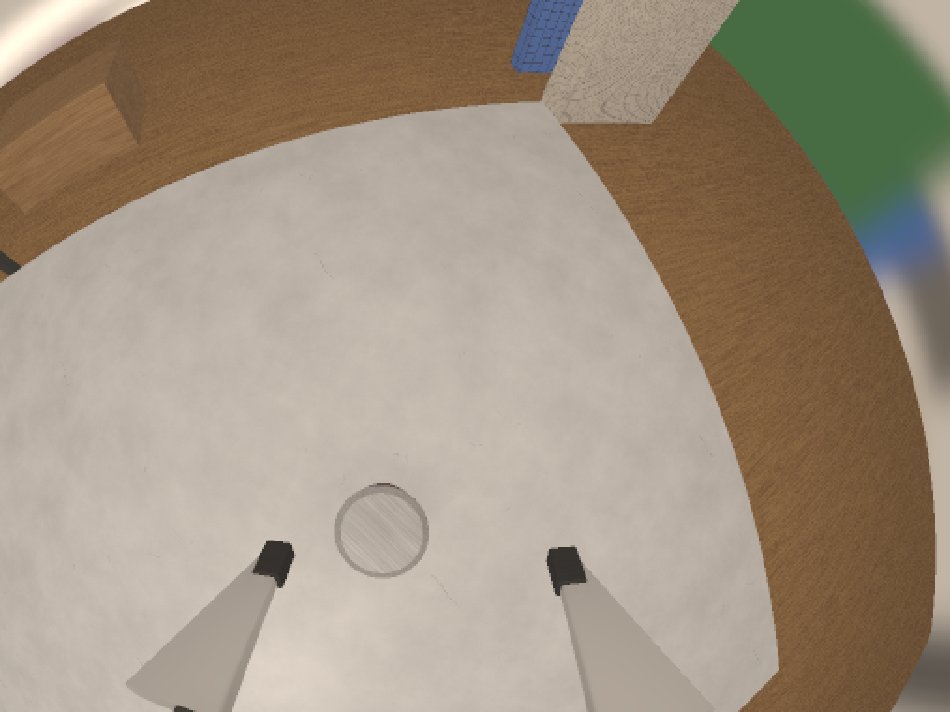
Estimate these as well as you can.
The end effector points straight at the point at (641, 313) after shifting 23.3 cm right and 0.9 cm up.
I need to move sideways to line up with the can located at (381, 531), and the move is 2.6 cm left.
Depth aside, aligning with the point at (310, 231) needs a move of 13.6 cm left and 9.6 cm up.
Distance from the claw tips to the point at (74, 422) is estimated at 42.7 cm.
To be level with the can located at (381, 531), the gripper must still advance 6.8 cm.
